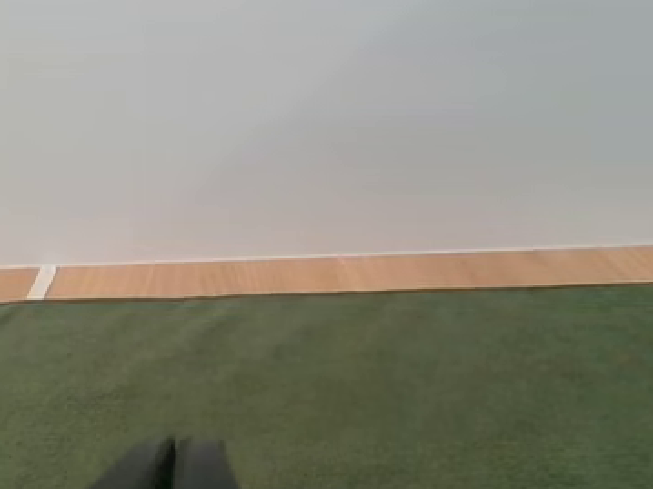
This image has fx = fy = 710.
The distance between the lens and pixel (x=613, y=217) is 20 in.
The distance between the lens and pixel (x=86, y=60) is 17 in.
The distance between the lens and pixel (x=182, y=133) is 18 in.
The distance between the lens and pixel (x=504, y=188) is 19 in.
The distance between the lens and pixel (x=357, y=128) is 18 in.
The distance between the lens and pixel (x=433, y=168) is 19 in.
